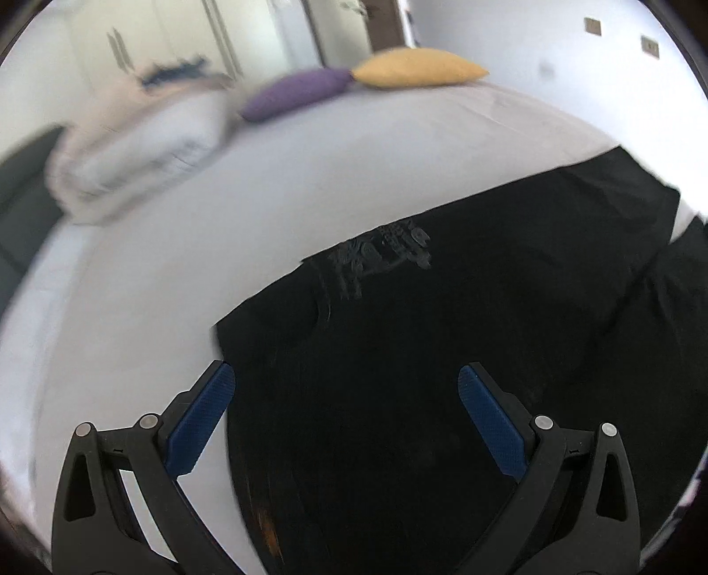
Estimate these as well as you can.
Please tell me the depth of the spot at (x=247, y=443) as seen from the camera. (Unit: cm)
16.5
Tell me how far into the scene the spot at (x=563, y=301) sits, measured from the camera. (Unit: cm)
18.2
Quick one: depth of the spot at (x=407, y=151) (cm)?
40.4
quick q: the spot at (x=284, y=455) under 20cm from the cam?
Yes
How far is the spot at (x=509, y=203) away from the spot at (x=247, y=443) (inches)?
13.5
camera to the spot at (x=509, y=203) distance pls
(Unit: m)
0.264
